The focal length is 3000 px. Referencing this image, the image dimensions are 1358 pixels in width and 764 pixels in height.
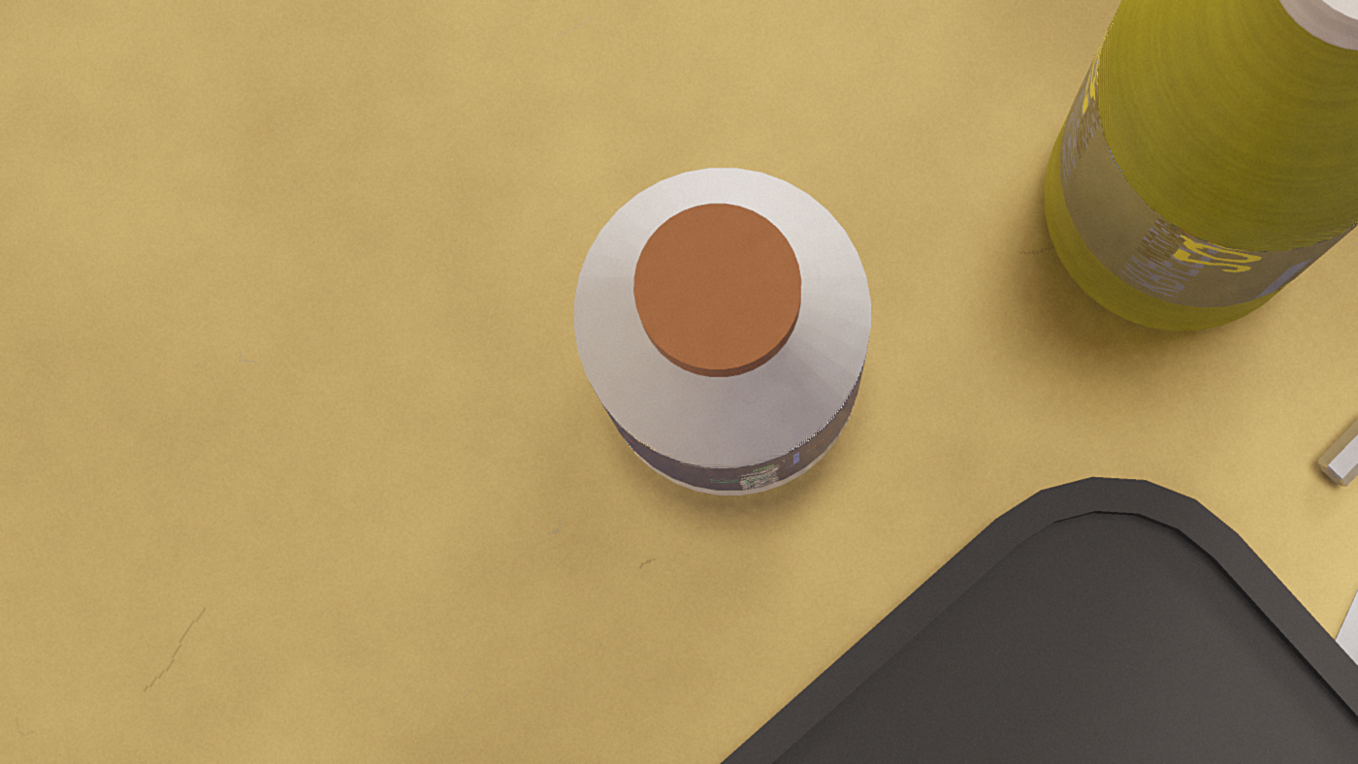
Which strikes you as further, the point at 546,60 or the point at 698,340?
the point at 546,60

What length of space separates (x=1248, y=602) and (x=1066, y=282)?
8.0 cm

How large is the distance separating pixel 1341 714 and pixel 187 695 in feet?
0.820

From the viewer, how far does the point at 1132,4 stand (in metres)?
0.520

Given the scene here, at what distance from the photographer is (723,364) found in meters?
0.532

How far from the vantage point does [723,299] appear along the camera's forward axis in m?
0.533

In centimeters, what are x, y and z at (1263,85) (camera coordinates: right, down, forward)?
(9.4, -4.8, 48.3)

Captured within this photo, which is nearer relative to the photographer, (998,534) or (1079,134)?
(1079,134)

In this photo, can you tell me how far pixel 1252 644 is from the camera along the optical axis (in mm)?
644

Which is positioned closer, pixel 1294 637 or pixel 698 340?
pixel 698 340

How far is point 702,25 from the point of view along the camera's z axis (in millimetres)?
668

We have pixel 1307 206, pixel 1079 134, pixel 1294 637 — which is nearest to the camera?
pixel 1307 206

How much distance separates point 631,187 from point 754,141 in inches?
1.14

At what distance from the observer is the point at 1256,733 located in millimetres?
642

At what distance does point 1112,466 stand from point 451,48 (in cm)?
17.3

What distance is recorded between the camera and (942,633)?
0.647 metres

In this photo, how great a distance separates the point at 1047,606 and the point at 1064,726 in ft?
0.085

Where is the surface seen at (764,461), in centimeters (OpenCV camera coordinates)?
(1.7, 1.6, 58.1)

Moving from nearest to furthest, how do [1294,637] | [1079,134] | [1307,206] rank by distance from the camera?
[1307,206] → [1079,134] → [1294,637]

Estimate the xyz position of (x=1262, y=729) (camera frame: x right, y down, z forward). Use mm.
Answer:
(125, 75, 642)

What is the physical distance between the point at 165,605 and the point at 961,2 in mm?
221

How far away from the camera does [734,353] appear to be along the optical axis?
0.532 meters

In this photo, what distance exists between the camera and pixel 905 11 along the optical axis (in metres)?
0.667
